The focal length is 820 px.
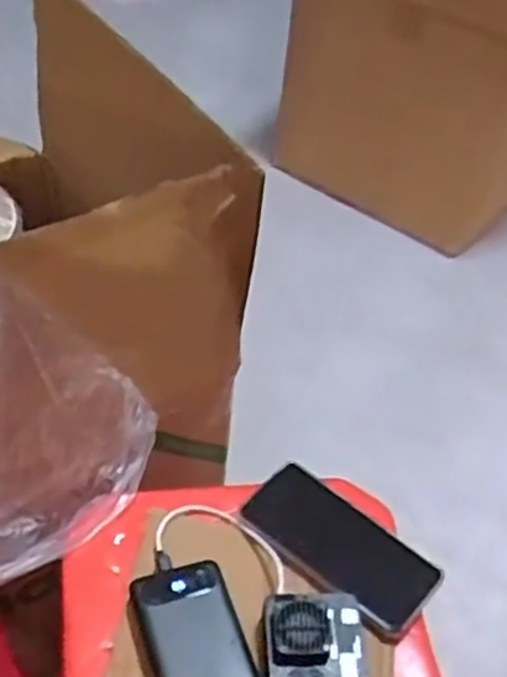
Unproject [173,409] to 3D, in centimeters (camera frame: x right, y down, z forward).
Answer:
(-8.6, 7.6, 87.5)

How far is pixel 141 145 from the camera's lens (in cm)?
101.0

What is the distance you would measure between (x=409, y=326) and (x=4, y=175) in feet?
2.442

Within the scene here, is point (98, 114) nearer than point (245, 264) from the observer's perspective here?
No

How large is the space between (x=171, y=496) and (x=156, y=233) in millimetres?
227

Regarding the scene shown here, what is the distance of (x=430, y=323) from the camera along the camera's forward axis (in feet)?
4.909

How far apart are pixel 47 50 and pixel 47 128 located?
0.112 meters

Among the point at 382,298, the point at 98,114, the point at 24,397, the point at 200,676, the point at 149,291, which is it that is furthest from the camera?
the point at 382,298

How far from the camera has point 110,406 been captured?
0.728 m

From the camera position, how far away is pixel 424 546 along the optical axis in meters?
1.346

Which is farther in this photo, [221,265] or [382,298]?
[382,298]

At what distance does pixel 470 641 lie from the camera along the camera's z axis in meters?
1.120

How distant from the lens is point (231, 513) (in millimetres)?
695

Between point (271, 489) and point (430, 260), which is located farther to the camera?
point (430, 260)

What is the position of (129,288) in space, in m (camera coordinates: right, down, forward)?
(-0.112, -0.044, 0.738)

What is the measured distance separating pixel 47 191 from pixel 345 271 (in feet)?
1.883

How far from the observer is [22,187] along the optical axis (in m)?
1.138

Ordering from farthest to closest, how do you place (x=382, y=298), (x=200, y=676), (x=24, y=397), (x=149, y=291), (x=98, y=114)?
(x=382, y=298) > (x=98, y=114) > (x=149, y=291) > (x=24, y=397) > (x=200, y=676)

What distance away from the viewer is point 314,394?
1.448 metres

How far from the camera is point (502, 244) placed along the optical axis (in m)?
1.616

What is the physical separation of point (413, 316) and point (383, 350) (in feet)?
0.273

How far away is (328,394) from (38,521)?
803 millimetres

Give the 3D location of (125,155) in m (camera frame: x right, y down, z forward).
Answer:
(-0.160, -0.227, 1.039)
